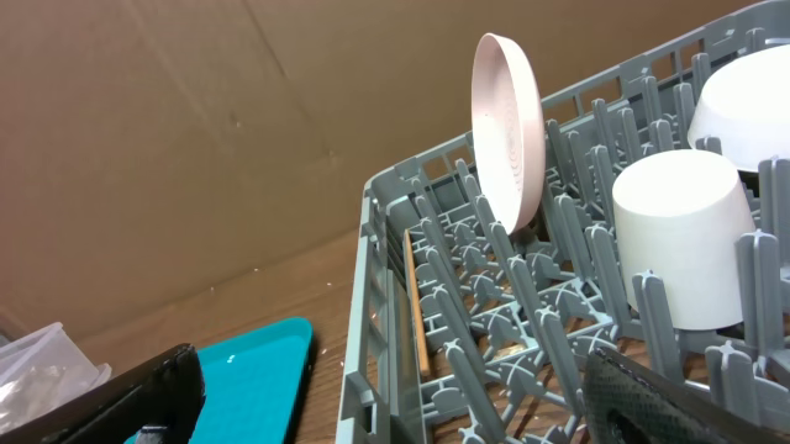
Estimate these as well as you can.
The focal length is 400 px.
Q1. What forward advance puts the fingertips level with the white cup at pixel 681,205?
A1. 11.3 centimetres.

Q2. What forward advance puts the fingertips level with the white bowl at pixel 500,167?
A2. 32.6 centimetres.

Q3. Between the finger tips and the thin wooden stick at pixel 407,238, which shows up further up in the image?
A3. The thin wooden stick at pixel 407,238.

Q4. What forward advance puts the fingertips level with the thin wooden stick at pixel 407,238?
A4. 37.1 centimetres.

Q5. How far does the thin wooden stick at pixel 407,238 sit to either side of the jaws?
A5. 1.8 centimetres to the right.

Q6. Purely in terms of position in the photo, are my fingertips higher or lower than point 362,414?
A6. Higher.

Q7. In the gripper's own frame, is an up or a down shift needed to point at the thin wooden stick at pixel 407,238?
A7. Down.

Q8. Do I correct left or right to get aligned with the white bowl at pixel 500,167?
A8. Right.

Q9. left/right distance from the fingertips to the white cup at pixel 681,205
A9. 14.4 centimetres to the right.

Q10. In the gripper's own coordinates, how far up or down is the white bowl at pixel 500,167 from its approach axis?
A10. 5.0 centimetres down.

